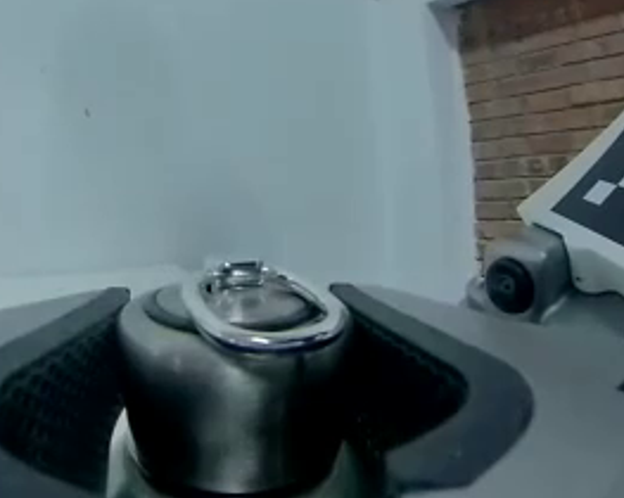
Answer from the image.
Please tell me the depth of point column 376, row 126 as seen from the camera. 99.9 centimetres
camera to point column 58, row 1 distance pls 36.5 centimetres
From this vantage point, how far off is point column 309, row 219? 84.1 centimetres
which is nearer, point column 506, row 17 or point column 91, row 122 point column 91, row 122
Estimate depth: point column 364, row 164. 97.5 centimetres
